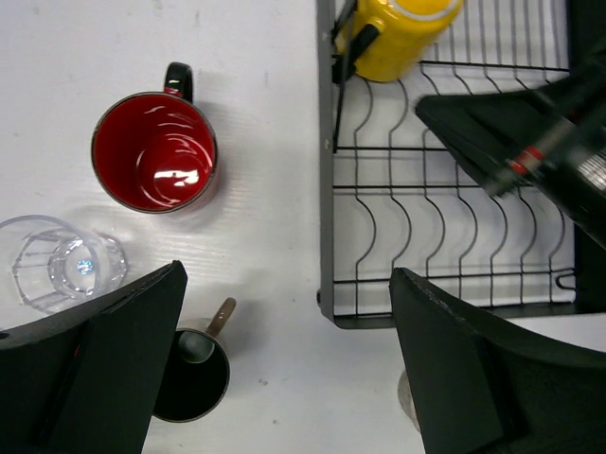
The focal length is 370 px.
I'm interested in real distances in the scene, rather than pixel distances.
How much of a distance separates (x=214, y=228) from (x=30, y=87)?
0.21 metres

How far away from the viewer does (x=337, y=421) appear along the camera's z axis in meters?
0.37

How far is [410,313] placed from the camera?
12.3 cm

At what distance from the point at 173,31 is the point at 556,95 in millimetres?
332

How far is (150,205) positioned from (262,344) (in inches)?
6.57

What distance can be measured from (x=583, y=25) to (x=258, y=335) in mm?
460

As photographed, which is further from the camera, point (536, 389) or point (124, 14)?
point (124, 14)

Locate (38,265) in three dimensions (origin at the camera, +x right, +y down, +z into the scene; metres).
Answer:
(-0.236, 0.032, 0.329)

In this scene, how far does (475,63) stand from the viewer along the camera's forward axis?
38.7cm

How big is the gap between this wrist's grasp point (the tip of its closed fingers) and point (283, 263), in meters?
0.22

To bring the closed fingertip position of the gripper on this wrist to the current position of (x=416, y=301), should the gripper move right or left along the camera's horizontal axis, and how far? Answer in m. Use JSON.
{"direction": "right", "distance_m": 0.042}

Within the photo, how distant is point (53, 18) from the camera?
33.8 centimetres

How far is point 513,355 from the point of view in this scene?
6.5 centimetres

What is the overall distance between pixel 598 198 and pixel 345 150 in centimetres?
20.8

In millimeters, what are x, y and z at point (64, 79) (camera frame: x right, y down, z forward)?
(-218, -138, 338)

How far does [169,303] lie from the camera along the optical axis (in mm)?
131

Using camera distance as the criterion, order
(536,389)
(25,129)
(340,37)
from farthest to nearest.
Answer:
(25,129), (340,37), (536,389)

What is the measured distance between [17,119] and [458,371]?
1.327ft

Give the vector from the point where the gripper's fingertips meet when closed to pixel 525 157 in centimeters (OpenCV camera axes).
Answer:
(15.3, -6.5, 9.1)

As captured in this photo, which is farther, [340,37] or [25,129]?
[25,129]

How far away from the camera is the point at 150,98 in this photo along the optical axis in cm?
27.2

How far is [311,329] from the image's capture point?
366mm

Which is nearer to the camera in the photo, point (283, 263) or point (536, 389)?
point (536, 389)

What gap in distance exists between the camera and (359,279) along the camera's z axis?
371mm

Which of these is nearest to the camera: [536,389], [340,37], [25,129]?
[536,389]

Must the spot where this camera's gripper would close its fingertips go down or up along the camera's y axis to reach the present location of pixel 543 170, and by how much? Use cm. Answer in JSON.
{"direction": "up", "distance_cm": 5.6}

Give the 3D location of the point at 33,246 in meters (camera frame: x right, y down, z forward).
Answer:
(-0.240, 0.015, 0.328)
